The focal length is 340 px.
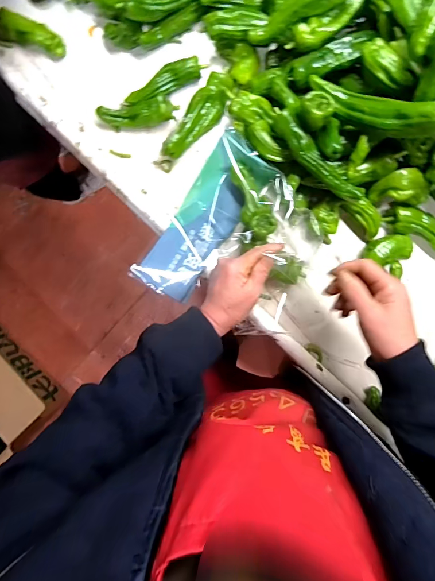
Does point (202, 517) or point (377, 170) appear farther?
point (377, 170)

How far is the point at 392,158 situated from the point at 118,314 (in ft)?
3.705

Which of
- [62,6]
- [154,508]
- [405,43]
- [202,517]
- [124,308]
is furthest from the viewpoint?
[124,308]

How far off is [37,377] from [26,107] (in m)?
1.079

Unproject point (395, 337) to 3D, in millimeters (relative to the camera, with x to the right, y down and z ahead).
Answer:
(185, 45, 353)

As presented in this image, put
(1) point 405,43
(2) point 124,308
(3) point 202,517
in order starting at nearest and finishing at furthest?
(3) point 202,517 → (1) point 405,43 → (2) point 124,308

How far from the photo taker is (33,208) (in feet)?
4.328

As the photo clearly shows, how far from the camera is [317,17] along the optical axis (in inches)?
15.94

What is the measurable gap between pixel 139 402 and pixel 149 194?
30.0 centimetres

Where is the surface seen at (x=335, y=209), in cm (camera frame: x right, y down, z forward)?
(17.4, -12.3, 47.7)

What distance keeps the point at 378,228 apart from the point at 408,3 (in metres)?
0.285

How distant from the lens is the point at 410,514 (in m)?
0.235

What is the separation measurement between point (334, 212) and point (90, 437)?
403 mm

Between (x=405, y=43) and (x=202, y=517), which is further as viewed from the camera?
(x=405, y=43)

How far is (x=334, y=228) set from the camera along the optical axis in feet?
1.595

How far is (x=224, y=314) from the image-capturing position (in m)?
0.437

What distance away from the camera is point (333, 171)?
436 millimetres

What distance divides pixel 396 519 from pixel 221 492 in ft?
0.366

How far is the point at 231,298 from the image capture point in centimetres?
43.6

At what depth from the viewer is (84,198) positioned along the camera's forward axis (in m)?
1.284

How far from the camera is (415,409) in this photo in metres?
0.343

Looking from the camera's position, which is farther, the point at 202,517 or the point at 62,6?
the point at 62,6

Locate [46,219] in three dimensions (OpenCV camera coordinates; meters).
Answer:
(-0.668, -0.294, 1.342)
